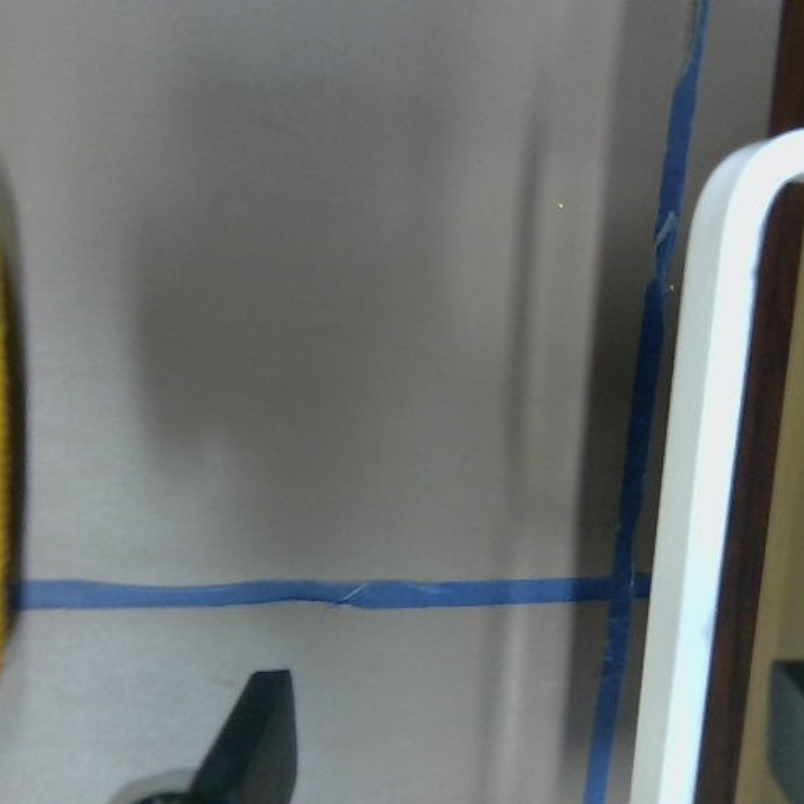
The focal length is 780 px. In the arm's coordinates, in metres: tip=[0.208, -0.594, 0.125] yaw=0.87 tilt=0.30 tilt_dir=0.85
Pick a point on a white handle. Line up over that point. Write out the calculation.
White handle: pixel (746, 183)
Spot straight below the gripper: (396, 524)
Offset right in the picture ≈ 0.032 m
Offset up in the picture ≈ 0.097 m
Picture right, in the arm's axes = (cos(yaw), sin(yaw)) = (cos(0.87), sin(0.87)) = (0.645, 0.764)
Picture up, in the arm's axes = (-sin(yaw), cos(yaw)) = (-0.764, 0.645)
Move = offset right × picture right + offset up × picture up = 0.032 × (0.645, 0.764) + 0.097 × (-0.764, 0.645) = (-0.053, 0.087) m
Target = tip + move = (0.208, -0.594) + (-0.053, 0.087) = (0.155, -0.507) m
Length of the move = √((-0.053)² + 0.087²) = 0.102 m
Already lined up (within 0.02 m)? 0.102 ≥ 0.02, so no
